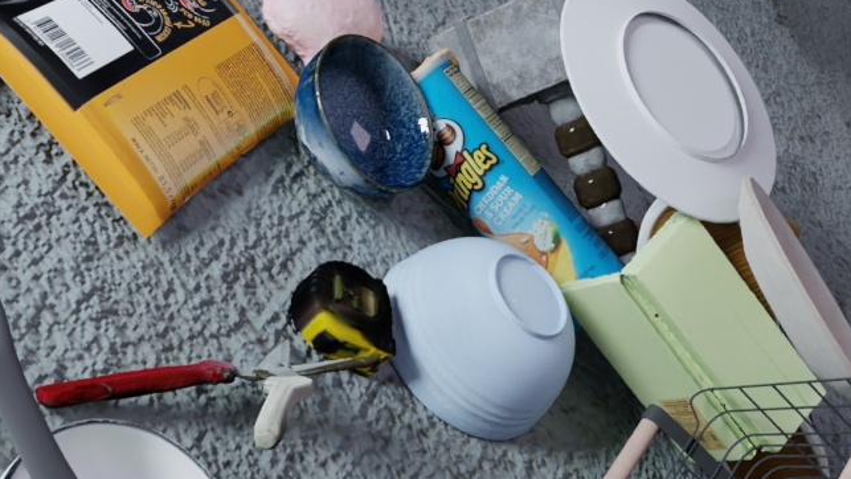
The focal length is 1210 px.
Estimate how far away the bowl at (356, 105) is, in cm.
84.6
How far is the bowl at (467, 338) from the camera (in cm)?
83.8
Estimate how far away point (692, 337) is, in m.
0.847
